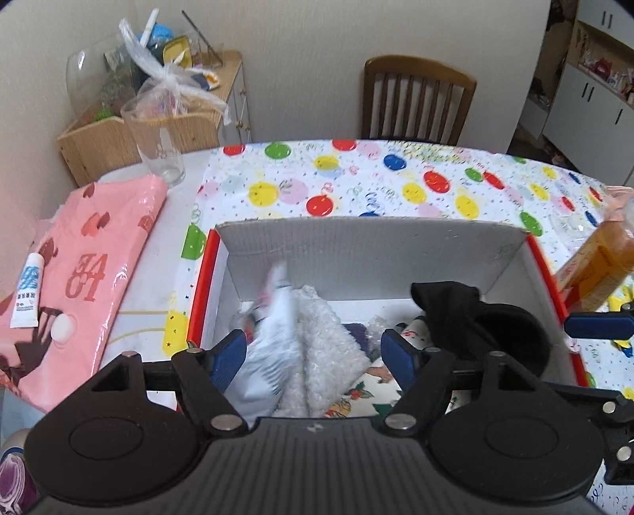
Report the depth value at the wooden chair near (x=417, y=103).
100.6 centimeters
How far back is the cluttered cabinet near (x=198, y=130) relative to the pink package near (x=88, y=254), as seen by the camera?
13.5 centimeters
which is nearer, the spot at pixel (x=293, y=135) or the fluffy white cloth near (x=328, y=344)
the fluffy white cloth near (x=328, y=344)
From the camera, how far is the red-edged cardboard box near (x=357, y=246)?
23.4 centimeters
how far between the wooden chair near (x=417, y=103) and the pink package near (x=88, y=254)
116.9 centimeters
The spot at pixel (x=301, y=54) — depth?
83.5 centimeters
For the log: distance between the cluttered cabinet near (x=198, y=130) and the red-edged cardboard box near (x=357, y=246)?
38.0 centimeters
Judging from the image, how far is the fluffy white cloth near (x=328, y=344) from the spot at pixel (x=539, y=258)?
19.4 centimeters
